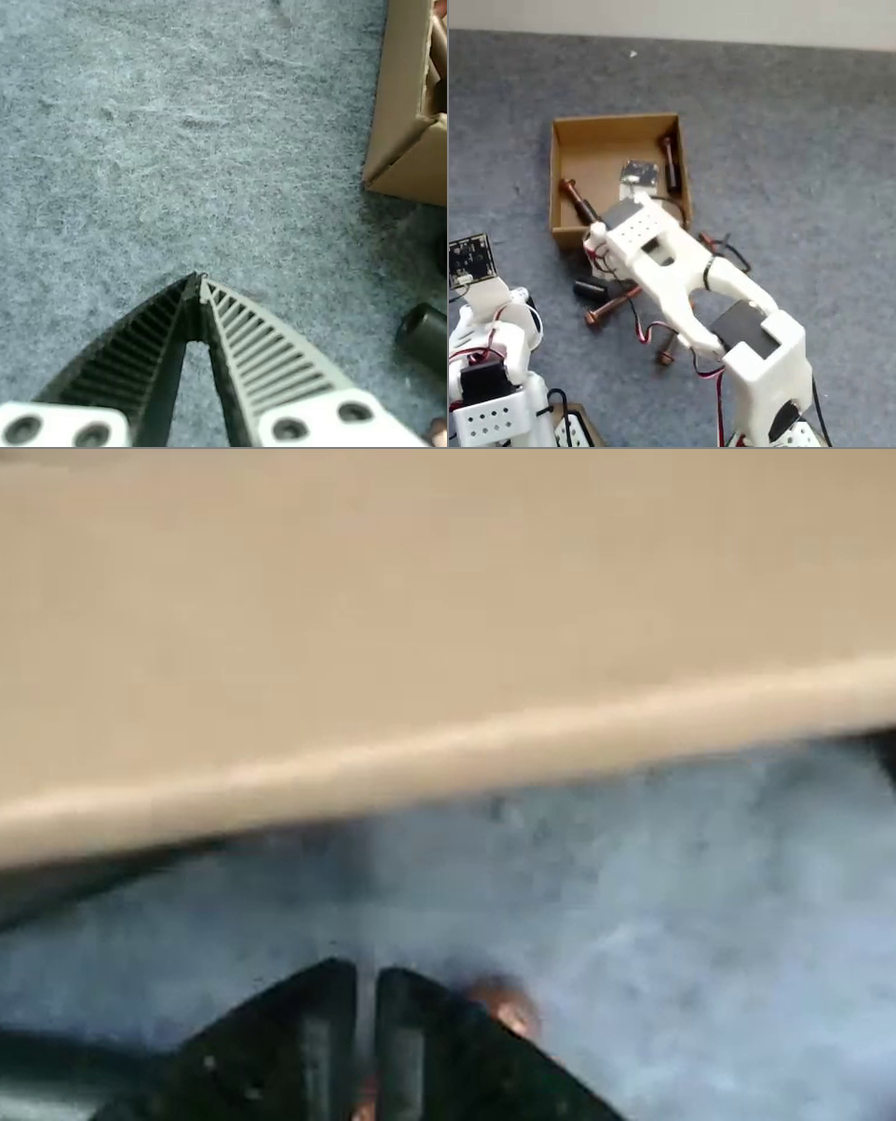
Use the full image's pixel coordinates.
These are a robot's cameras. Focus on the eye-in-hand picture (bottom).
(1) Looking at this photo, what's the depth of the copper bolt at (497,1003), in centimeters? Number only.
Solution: 13
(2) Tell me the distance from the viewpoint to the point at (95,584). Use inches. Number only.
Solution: 3
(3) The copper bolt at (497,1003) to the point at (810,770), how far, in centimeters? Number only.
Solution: 5
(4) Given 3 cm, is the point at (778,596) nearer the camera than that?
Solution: no
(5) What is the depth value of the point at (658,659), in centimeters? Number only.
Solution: 6
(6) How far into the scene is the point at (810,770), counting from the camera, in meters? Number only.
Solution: 0.12
